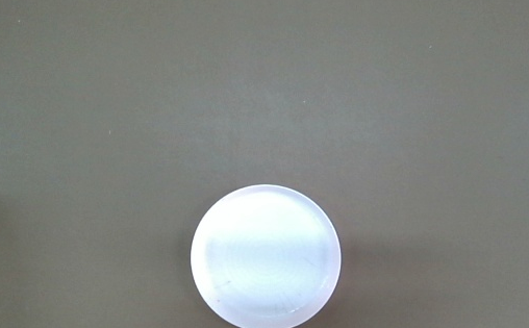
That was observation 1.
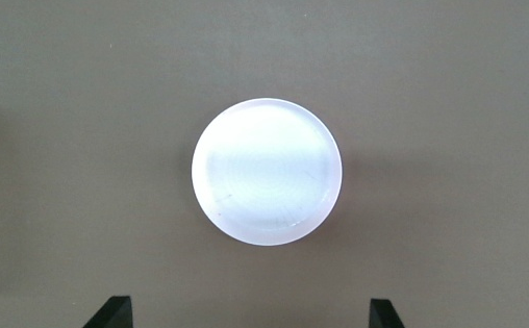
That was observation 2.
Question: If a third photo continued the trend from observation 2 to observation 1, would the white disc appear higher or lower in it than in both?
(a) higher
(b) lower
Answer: b

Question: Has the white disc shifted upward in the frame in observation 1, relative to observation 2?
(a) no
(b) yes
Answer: a

